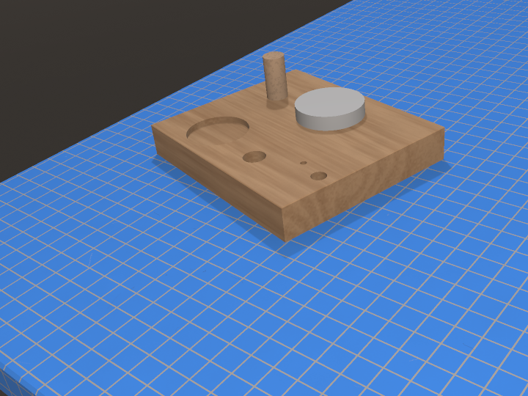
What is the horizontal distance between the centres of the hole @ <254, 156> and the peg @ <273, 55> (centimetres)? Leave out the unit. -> 10.1
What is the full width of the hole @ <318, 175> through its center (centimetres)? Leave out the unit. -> 1.1
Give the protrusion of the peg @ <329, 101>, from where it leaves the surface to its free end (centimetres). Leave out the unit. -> 1.1
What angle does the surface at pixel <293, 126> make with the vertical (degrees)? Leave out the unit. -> 90
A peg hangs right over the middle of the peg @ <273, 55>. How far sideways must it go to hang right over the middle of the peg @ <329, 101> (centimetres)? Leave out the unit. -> 6.0
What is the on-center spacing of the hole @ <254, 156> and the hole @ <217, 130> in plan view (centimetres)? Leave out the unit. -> 5.5
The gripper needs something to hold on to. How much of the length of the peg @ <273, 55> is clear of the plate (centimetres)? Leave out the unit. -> 3.5
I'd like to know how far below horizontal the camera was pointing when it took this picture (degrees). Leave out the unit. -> 32
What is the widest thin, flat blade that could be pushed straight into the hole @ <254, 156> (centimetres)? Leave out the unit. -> 1.7
